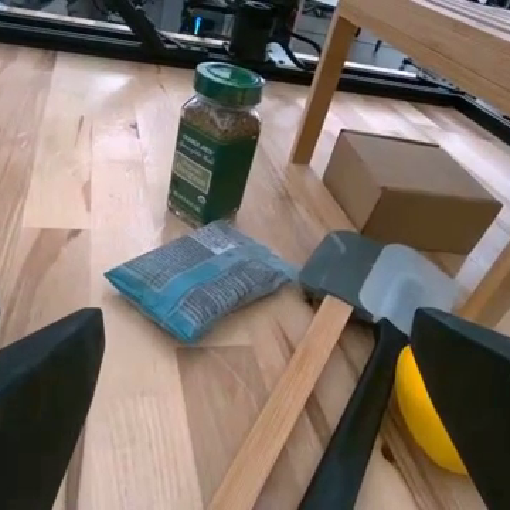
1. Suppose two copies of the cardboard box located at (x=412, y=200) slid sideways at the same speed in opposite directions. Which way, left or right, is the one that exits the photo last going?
Left.
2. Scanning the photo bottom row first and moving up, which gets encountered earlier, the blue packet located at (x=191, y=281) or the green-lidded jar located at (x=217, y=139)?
The blue packet.
